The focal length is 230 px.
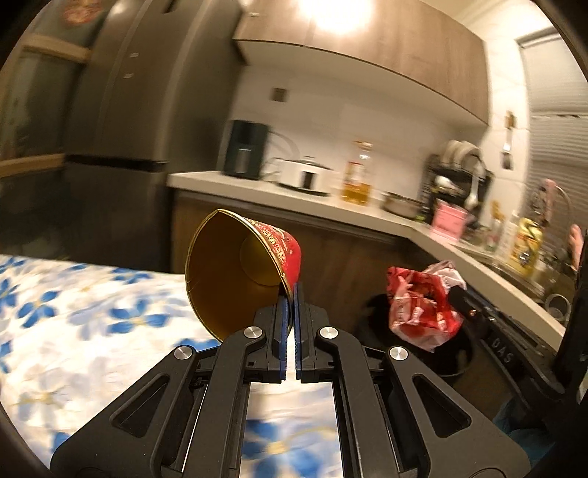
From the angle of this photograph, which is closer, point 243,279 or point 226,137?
point 243,279

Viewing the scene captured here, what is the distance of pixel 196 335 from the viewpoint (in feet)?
0.950

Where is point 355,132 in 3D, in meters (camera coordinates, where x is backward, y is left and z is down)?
(-1.245, -0.397, -0.627)

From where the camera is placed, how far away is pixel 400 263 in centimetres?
86.2

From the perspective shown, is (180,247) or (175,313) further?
(180,247)

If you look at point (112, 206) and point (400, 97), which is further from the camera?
point (400, 97)

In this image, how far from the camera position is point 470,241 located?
0.928 meters

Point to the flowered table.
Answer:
(73, 313)

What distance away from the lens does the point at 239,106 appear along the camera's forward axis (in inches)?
47.72

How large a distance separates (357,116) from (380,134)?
18.4 cm

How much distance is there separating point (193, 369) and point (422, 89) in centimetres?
137.9

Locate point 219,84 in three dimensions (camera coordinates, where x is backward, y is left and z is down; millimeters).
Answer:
(-910, 367, -762)

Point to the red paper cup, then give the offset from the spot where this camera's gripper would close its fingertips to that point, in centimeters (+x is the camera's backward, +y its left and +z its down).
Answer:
(244, 272), offset (-4.5, 3.7, -0.4)

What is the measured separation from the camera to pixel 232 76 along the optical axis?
3.310 ft

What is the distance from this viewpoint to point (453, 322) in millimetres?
140

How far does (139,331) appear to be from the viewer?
245mm

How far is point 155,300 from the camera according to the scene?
328 mm

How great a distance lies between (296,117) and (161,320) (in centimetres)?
128.6

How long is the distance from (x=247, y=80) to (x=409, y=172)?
1212mm
